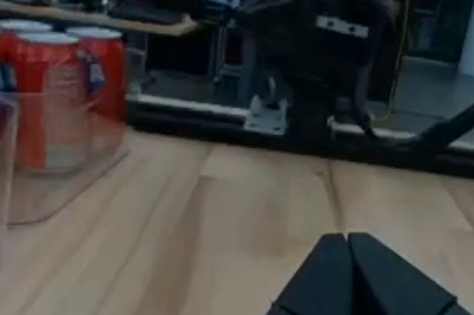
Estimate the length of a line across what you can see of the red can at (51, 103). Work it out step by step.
Physical size ~ 12.2 cm
Endpoints: (47, 34), (55, 170)
Apparent size = sqrt((55 - 47)**2 + (170 - 34)**2) = 136 px
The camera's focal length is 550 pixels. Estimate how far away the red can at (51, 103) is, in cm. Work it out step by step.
Depth = focal length * physical size / apparent size = 550 * 12.2 / 136 = 49.3 cm
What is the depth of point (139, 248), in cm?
41.1
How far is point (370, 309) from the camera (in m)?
0.081
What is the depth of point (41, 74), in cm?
46.7
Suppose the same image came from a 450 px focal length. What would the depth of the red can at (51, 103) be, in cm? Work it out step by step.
Depth = focal length * physical size / apparent size = 450 * 12.2 / 136 = 40.4 cm
